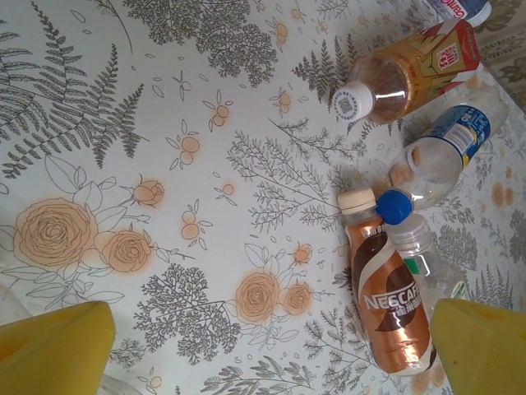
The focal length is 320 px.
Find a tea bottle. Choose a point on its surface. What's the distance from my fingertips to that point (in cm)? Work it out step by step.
Where the fingertips would meet: at (271, 315), depth ≈ 9.4 cm
Tea bottle: at (407, 78), depth ≈ 26.4 cm
Ahead = object depth − fingertip depth = 26.4 − 9.4 = 17.0 cm
Right of the fingertips ≈ 11.6 cm
Down from the fingertips ≈ -13.3 cm
Total distance = √(ahead² + right² + down²) = √(17.0² + 11.6² + (-13.3)²) = 24.5 cm
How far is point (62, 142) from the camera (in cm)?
18.6
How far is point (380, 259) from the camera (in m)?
0.274
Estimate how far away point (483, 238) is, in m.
0.466
